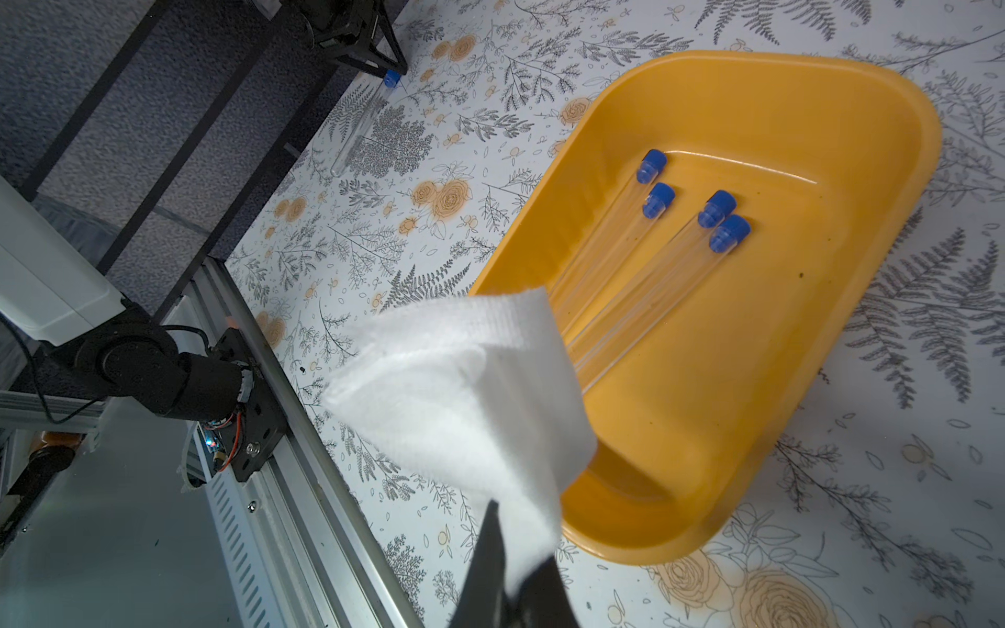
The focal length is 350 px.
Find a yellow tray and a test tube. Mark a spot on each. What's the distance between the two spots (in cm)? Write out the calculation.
Yellow tray: at (818, 136), depth ≈ 19.4 cm
Test tube: at (675, 271), depth ≈ 23.2 cm
Offset across the image ≈ 8.9 cm
Depth offset = 23.2 − 19.4 = 3.8 cm
Straight-line distance = √(offset across the image² + depth offset²) = √(8.9² + 3.8²) = 9.7 cm
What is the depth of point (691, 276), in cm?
22.7
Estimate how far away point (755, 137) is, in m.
0.22
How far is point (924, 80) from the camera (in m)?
0.21
